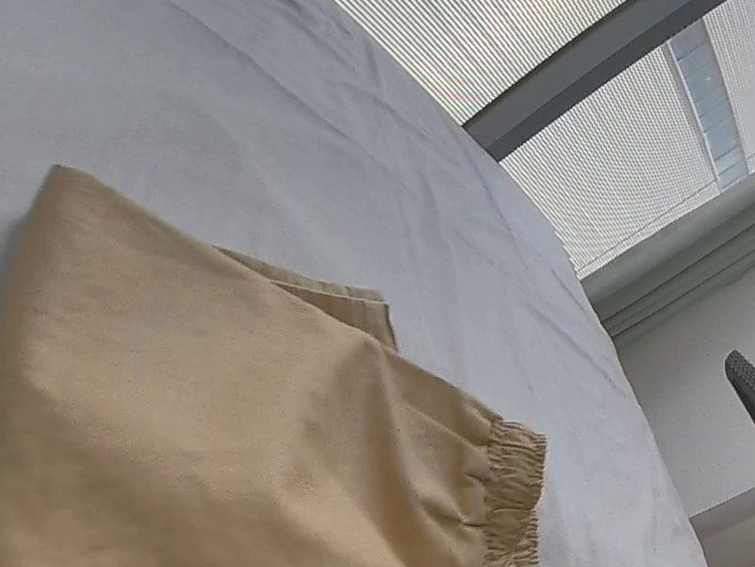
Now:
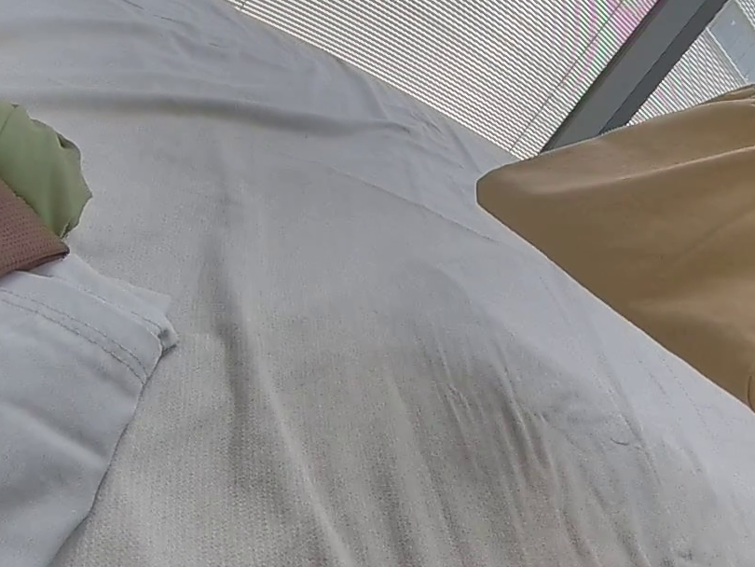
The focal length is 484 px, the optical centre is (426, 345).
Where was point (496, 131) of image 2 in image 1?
[430, 76]
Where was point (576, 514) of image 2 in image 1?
hidden
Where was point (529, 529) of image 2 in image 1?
hidden
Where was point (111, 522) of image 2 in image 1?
out of view
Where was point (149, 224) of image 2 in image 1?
out of view
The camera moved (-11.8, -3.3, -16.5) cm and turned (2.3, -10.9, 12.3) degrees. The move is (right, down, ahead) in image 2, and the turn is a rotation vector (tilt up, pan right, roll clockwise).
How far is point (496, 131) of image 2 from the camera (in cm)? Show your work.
Same point in image 1: (430, 76)
Lens distortion: too large to triangulate
Depth by eye ≈ 135.1 cm
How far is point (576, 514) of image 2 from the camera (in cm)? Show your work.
Same point in image 1: hidden, so can't triangulate
Depth by eye ≈ 34.0 cm
